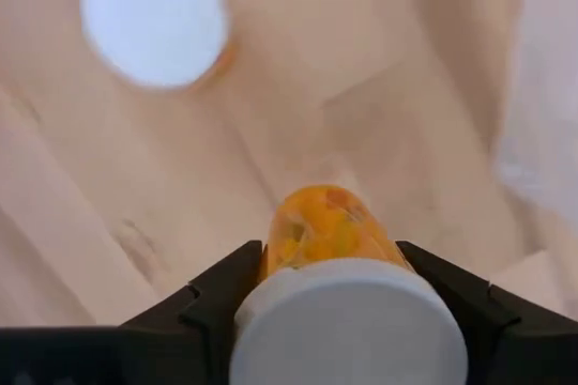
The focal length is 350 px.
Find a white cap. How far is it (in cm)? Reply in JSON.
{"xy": [346, 321], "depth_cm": 6.9}
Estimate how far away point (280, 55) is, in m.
0.183
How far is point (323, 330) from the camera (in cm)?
6.9
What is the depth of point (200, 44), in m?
0.121
